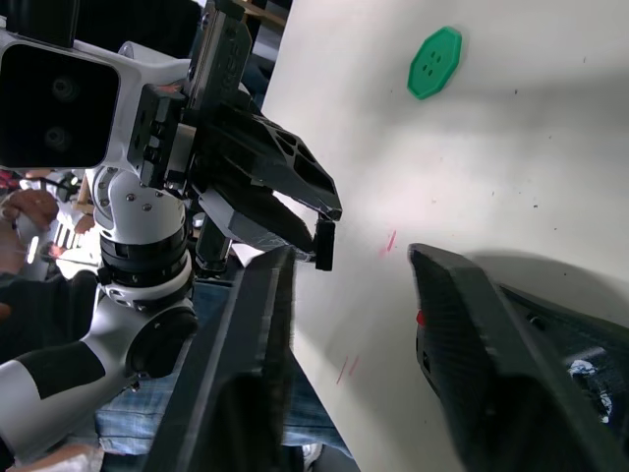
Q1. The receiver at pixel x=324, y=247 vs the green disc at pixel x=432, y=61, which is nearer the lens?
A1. The receiver

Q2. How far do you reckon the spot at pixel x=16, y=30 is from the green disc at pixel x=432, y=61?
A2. 217 mm

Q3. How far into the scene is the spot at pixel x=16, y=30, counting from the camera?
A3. 130 mm

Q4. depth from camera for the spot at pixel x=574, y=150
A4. 158 mm

